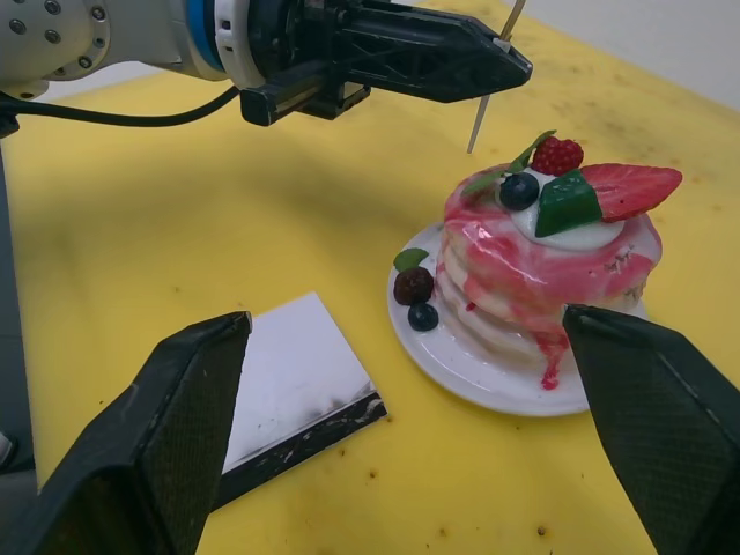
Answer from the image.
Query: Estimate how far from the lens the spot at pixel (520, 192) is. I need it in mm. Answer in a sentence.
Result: The spot at pixel (520, 192) is at a depth of 167 mm.
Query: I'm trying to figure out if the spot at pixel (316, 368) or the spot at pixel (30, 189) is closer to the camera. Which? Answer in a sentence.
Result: In the depth comparison of the spot at pixel (316, 368) and the spot at pixel (30, 189), the closer one is the spot at pixel (316, 368).
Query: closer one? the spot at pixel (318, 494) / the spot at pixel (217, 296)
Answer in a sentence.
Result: Weighing the spot at pixel (318, 494) against the spot at pixel (217, 296) for camera distance, the nearer is the spot at pixel (318, 494).
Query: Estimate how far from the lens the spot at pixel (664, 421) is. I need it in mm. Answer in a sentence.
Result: The spot at pixel (664, 421) appears at a camera distance of 69 mm.
